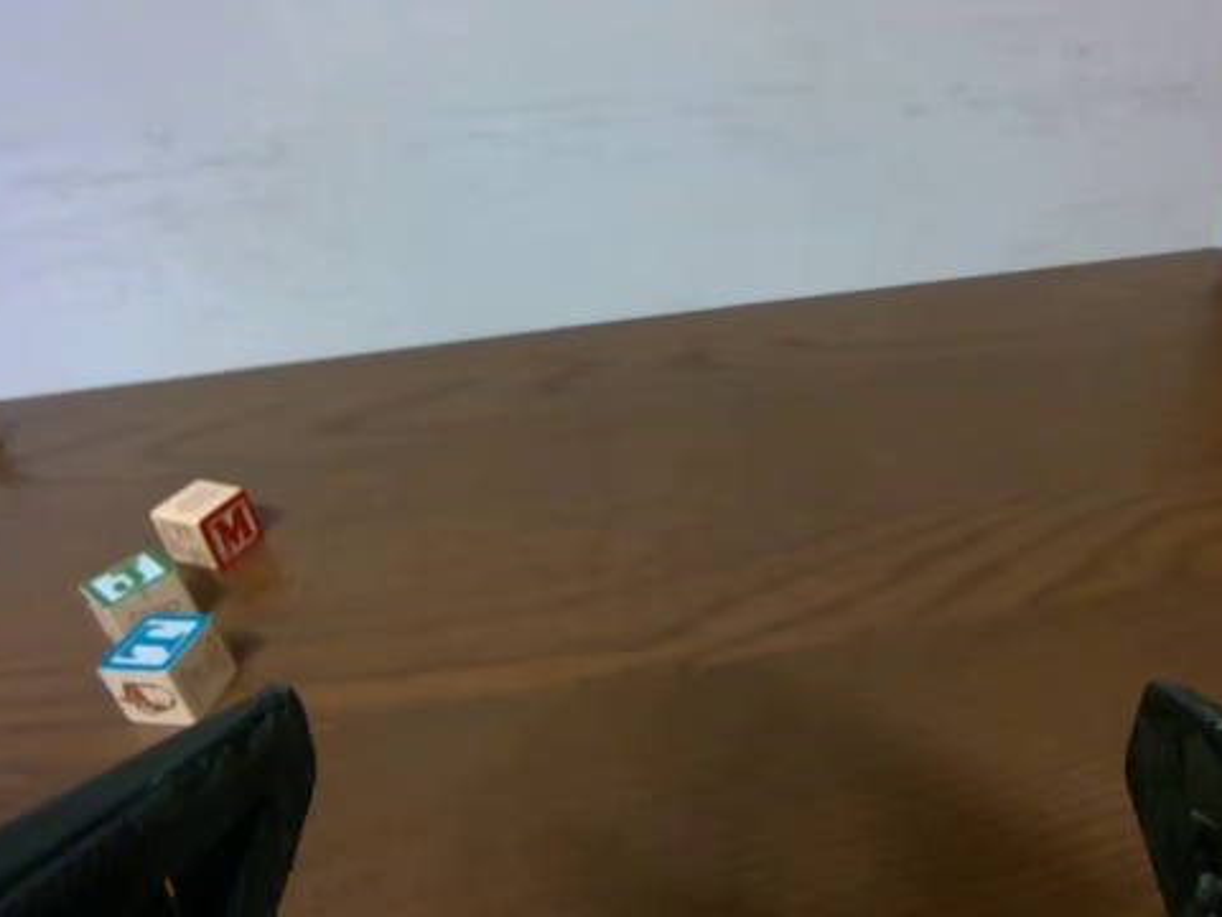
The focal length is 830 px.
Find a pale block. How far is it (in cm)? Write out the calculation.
Pixel: (166, 671)
Endpoints: (126, 714), (212, 628)
Apparent size = sqrt((212 - 126)**2 + (714 - 628)**2) = 122 px
Physical size ~ 4.5 cm
Depth = focal length * physical size / apparent size = 830 * 4.5 / 122 = 30.6 cm
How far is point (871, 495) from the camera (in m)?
0.42
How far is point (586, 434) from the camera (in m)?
0.49
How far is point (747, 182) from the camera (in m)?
0.58
